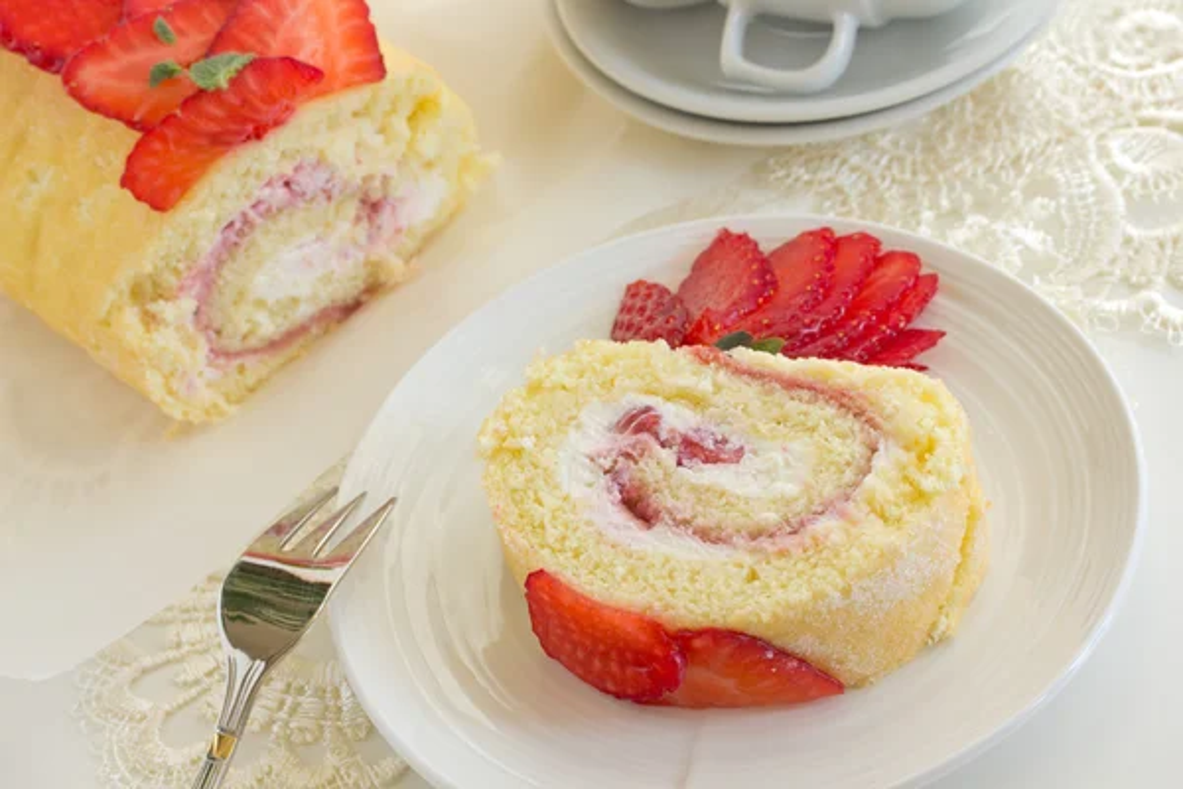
- Please tell me how long the swiss roll cake located at (x=732, y=519) is. (in centimetres)
= 9.3
- What distance separates the swiss roll cake located at (x=732, y=519) from the camera? (in centimetres)
= 36.2
